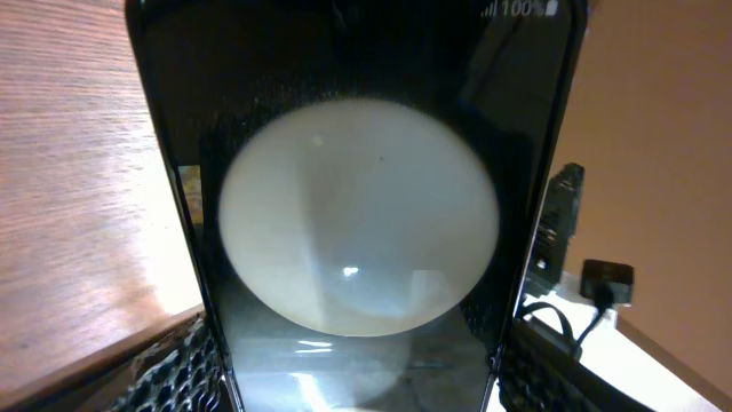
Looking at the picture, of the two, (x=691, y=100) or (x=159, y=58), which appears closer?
(x=159, y=58)

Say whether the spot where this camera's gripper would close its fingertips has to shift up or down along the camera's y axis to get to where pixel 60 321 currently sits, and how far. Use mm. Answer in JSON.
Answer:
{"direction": "down", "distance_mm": 35}

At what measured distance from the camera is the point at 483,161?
0.226 ft

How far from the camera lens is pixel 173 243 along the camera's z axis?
0.836 ft

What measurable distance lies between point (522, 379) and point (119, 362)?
0.318 metres

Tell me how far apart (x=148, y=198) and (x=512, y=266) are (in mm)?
212

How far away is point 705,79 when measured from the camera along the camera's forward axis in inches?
25.19

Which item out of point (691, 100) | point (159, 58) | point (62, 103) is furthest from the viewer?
point (691, 100)

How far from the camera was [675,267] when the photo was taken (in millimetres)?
704

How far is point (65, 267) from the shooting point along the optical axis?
0.204 metres

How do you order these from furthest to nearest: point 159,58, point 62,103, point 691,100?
point 691,100, point 62,103, point 159,58

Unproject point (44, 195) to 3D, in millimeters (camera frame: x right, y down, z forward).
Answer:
(-152, -5, 173)

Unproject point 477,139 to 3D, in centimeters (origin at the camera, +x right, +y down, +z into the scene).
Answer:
(2.0, -1.2, 6.7)

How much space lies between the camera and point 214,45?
2.39 inches

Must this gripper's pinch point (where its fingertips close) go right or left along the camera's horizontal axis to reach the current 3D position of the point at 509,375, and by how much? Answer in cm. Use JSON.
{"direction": "right", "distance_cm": 3.6}

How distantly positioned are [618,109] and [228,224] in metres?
0.855

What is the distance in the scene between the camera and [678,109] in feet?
2.184

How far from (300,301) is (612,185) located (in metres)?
0.844

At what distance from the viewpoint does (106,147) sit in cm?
18.1

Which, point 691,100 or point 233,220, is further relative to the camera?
point 691,100

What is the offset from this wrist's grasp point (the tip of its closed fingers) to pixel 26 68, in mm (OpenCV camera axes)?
(-130, -87, 46)

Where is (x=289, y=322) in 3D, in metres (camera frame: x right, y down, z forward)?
(-0.018, 0.026, 0.085)

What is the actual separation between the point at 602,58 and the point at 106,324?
0.881 metres

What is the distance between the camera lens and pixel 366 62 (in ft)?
0.203

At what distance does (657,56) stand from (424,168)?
0.842 metres

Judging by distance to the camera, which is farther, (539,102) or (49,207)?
(49,207)

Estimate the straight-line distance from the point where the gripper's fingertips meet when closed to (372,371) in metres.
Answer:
0.008
